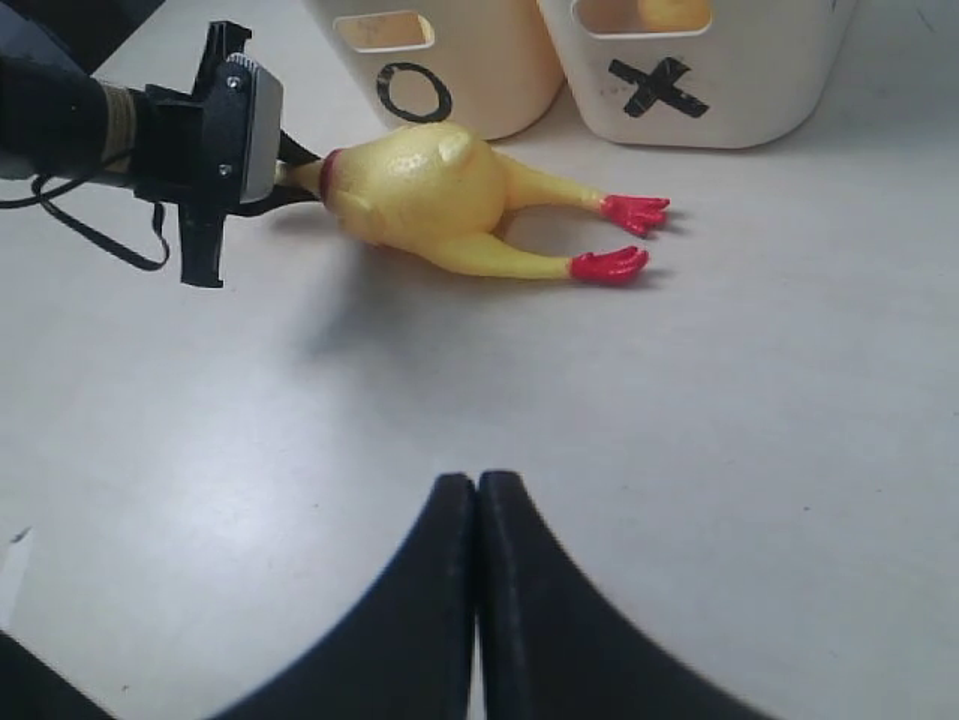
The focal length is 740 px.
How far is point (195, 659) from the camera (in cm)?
39.6
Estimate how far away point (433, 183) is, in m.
0.463
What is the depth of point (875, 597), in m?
0.301
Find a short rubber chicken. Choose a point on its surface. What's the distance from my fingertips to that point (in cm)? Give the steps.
Where the fingertips would meet: pixel (473, 525), depth ~ 12.0 cm
Short rubber chicken: pixel (427, 191), depth ~ 46.7 cm
Forward = object depth - fingertip depth = 46.7 - 12.0 = 34.7 cm
Right of the fingertips ~ -3.1 cm
Down from the fingertips ~ -11.9 cm
Total distance = sqrt(forward**2 + right**2 + down**2) = sqrt(34.7**2 + (-3.1)**2 + (-11.9)**2) = 36.8 cm
